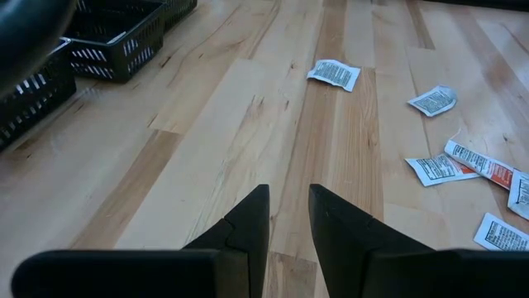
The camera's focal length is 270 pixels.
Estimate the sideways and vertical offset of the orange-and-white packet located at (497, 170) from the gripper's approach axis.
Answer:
The gripper should go 18.8 centimetres to the right and 3.8 centimetres down.
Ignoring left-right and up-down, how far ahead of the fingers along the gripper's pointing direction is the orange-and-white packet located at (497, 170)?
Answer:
Still 11.2 centimetres.
